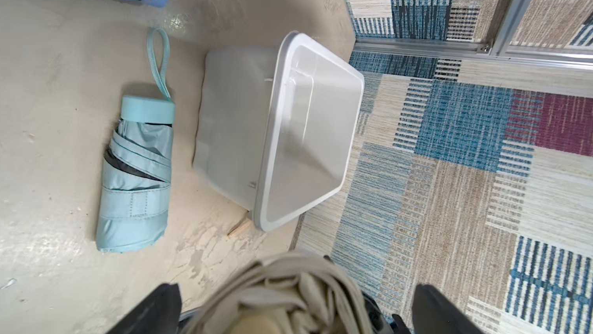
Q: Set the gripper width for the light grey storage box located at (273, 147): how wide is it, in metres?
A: 0.202 metres
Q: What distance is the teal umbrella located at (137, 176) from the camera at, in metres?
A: 0.274 metres
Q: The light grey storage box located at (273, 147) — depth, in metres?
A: 0.274 metres
